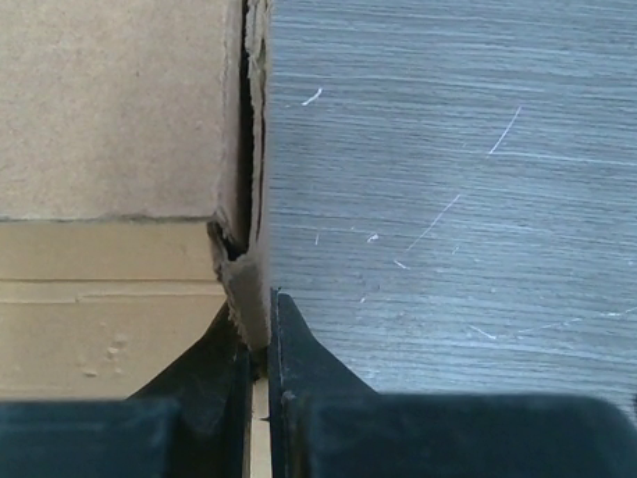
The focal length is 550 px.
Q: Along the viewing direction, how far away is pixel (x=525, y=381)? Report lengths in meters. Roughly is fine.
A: Depth: 0.26 m.
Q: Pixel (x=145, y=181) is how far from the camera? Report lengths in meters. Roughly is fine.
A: Its depth is about 0.06 m.
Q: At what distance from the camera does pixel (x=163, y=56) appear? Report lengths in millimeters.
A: Roughly 68 mm.
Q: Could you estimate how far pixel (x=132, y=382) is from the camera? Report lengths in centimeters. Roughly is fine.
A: Its depth is about 23 cm.
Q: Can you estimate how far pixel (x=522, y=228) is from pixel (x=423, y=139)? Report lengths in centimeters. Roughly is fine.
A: 6 cm
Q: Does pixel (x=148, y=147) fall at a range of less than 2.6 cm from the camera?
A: no
